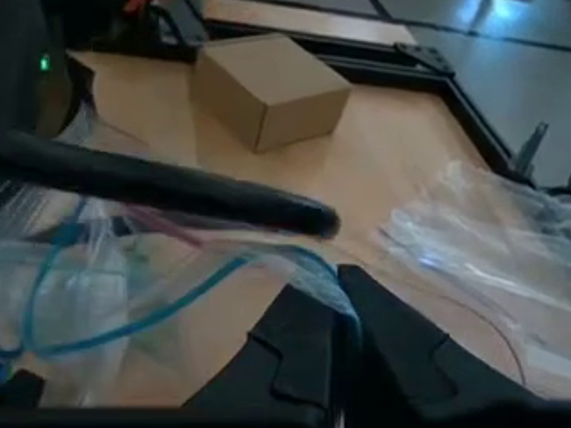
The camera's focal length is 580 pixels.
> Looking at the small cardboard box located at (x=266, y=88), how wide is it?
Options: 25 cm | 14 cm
14 cm
